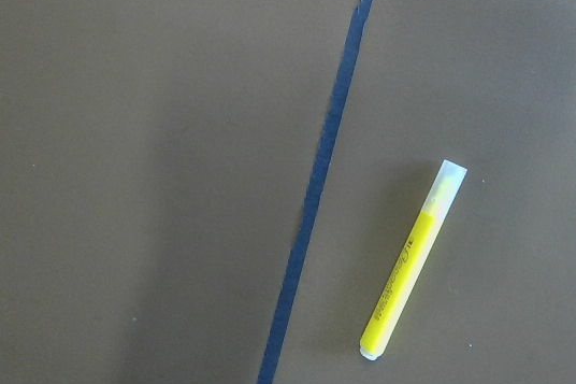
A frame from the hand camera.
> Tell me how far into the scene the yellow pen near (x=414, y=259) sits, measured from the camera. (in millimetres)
approx. 310 millimetres
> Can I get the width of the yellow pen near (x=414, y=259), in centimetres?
approx. 1.6 centimetres
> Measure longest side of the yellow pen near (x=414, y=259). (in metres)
approx. 0.135 metres
